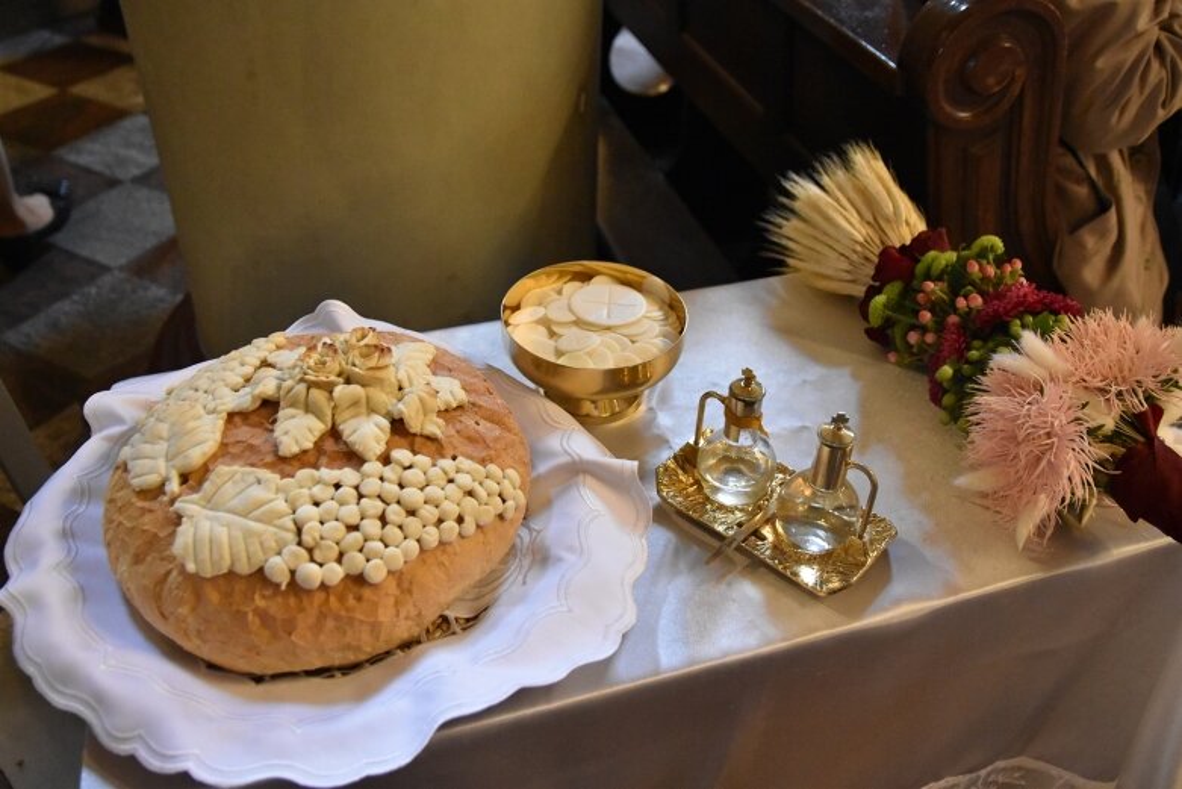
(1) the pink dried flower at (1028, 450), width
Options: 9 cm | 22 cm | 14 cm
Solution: 14 cm
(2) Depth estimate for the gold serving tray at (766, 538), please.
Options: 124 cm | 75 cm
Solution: 124 cm
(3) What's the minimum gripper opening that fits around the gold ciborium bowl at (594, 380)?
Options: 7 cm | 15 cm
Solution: 15 cm
